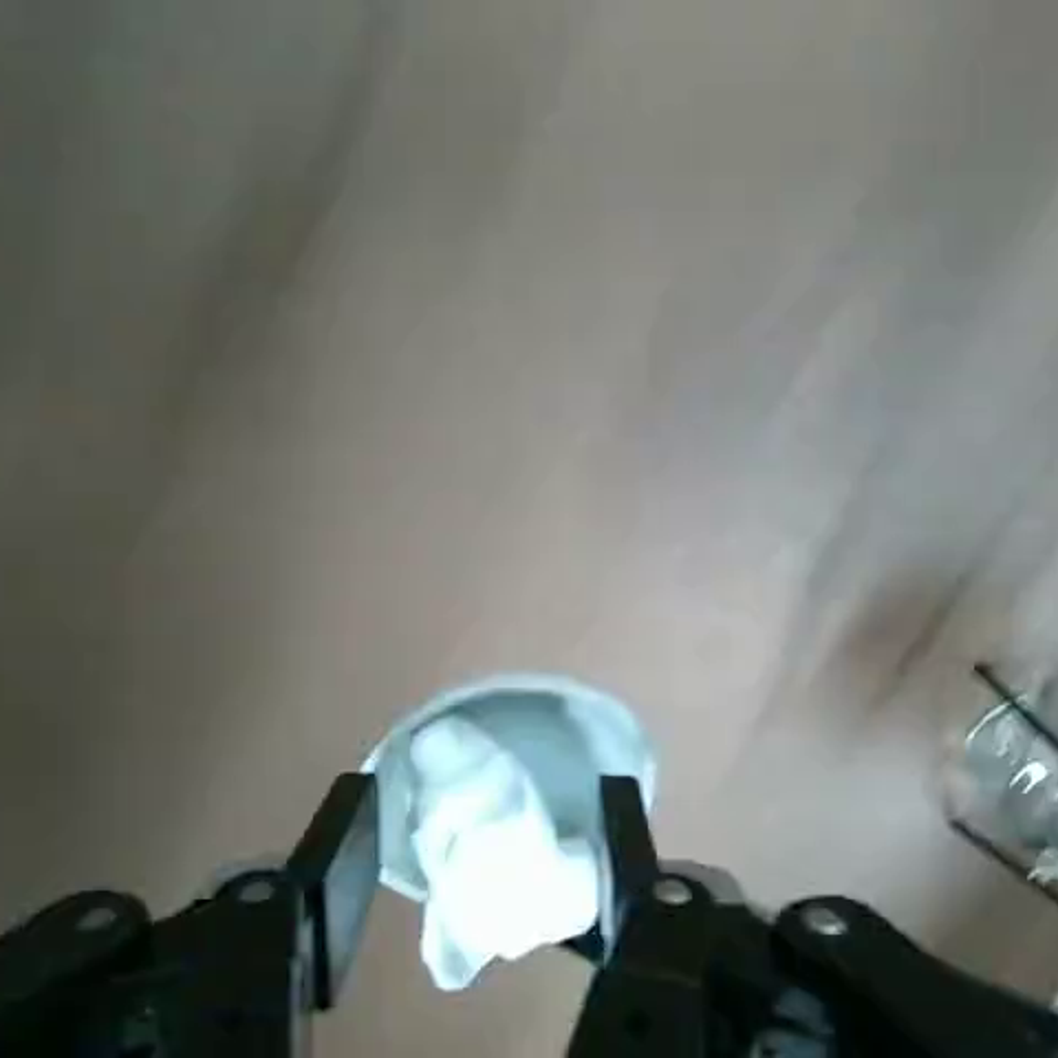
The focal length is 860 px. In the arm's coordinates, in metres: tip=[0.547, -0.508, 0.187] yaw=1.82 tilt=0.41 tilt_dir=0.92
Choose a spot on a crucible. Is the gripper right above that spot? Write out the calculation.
Crucible: pixel (578, 739)
Where the gripper would land: (492, 818)
Error right in the picture ≈ 0.019 m
Error up in the picture ≈ 0.010 m
Picture right, in the arm's axes = (cos(yaw), sin(yaw)) = (cos(1.82), sin(1.82)) = (-0.247, 0.969)
Picture up, in the arm's axes = (-sin(yaw), cos(yaw)) = (-0.969, -0.247)
Move = error right · picture right + error up · picture up = 0.019 · (-0.247, 0.969) + 0.010 · (-0.969, -0.247) = (-0.014, 0.016) m
Target = tip + move = (0.547, -0.508) + (-0.014, 0.016) = (0.533, -0.492) m
Distance to move = √((-0.014)² + 0.016²) = 0.021 m
Lined up (within 0.02 m)? 0.021 ≥ 0.02, so no
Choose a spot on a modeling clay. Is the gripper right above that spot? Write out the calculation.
Modeling clay: pixel (490, 860)
Where the gripper would land: (492, 818)
Error right in the picture ≈ -0.003 m
Error up in the picture ≈ 0.007 m, after correcting for the viewing angle (in raw pixels, the point is below the landing spot)
Picture right, in the arm's axes = (cos(yaw), sin(yaw)) = (cos(1.82), sin(1.82)) = (-0.247, 0.969)
Picture up, in the arm's axes = (-sin(yaw), cos(yaw)) = (-0.969, -0.247)
Move = error right · picture right + error up · picture up = -0.003 · (-0.247, 0.969) + 0.007 · (-0.969, -0.247) = (-0.006, -0.005) m
Target = tip + move = (0.547, -0.508) + (-0.006, -0.005) = (0.541, -0.513) m
Distance to move = √((-0.006)² + (-0.005)²) = 0.008 m
Lined up (within 0.02 m)? 0.008 < 0.02, so yes
